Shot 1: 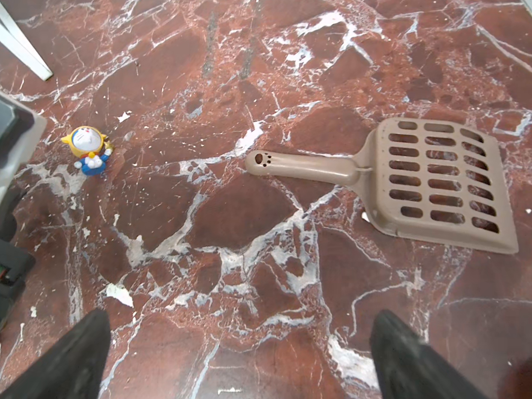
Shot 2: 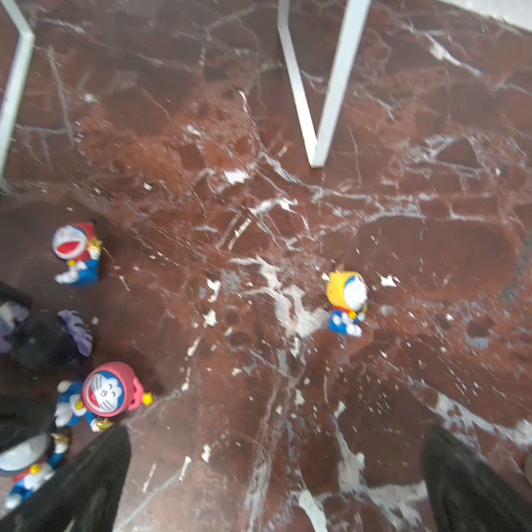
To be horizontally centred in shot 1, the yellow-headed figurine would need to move right.
